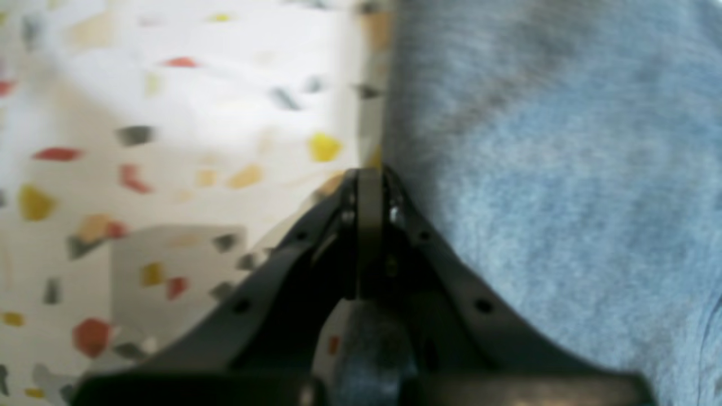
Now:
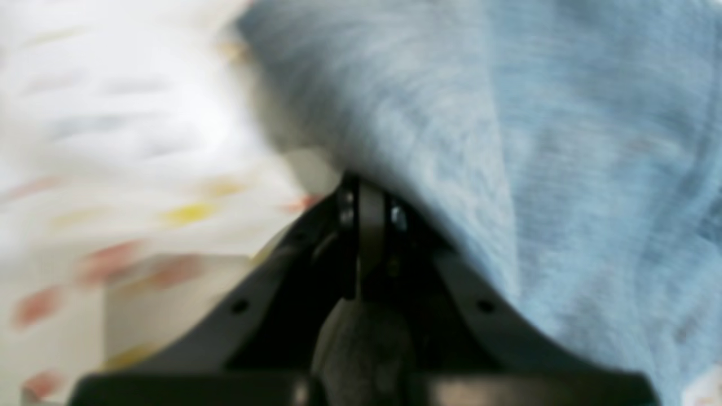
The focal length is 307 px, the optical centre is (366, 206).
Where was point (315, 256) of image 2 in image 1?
on the gripper
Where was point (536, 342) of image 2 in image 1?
on the gripper
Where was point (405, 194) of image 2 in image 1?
moved
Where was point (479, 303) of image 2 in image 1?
on the gripper
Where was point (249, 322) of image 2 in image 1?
on the gripper
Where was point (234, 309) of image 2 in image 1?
on the gripper
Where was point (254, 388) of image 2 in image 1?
on the gripper
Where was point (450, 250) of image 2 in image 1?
on the gripper
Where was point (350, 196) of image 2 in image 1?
on the gripper
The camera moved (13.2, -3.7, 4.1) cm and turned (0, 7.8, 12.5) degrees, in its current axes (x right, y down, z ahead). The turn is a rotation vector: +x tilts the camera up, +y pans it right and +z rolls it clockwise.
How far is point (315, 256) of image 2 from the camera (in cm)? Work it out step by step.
In image 1: it moves with the camera, so can't triangulate
Depth by eye: about 8.3 cm
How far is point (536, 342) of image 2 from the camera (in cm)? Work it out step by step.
In image 1: it moves with the camera, so can't triangulate
Depth by eye: about 5.5 cm
